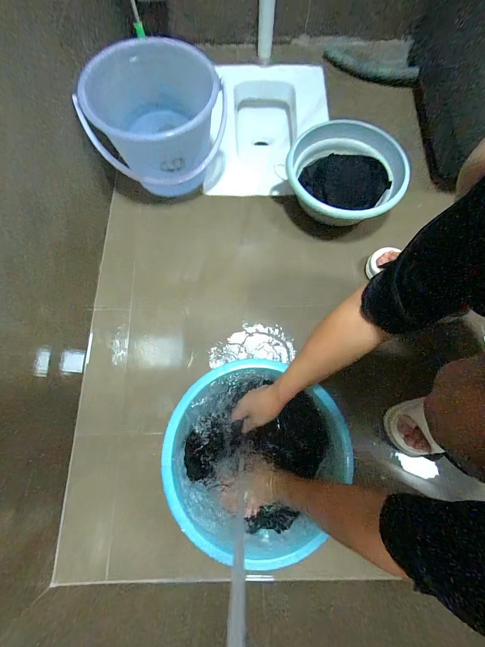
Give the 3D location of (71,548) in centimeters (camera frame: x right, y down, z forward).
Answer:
(-34.6, 45.4, 51.8)

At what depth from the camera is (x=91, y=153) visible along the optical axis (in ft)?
2.097

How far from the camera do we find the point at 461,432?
317 millimetres

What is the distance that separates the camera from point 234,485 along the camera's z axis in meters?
0.478

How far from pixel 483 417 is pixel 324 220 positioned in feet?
1.919

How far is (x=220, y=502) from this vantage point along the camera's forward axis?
469mm

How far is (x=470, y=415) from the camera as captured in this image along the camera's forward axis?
0.316 metres

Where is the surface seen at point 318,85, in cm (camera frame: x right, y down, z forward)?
(27.2, -84.9, 91.3)

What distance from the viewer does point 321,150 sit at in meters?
0.702

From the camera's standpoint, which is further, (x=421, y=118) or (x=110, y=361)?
(x=421, y=118)

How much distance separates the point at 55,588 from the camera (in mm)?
506

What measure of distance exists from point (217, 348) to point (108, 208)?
51.1 cm

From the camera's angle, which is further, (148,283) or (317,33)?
(317,33)

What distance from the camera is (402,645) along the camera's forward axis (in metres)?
0.397

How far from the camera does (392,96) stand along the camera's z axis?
2.777ft

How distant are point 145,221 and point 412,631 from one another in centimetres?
100.5

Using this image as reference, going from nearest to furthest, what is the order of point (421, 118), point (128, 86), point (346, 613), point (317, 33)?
point (346, 613)
point (128, 86)
point (421, 118)
point (317, 33)

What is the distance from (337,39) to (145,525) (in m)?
1.590

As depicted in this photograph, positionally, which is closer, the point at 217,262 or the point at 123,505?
the point at 123,505

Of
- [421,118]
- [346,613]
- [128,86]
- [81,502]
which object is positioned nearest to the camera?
[346,613]

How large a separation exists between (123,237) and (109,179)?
162 mm

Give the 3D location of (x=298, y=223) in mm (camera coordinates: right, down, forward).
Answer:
(164, -291, 746)

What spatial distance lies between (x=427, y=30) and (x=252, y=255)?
83.2 centimetres
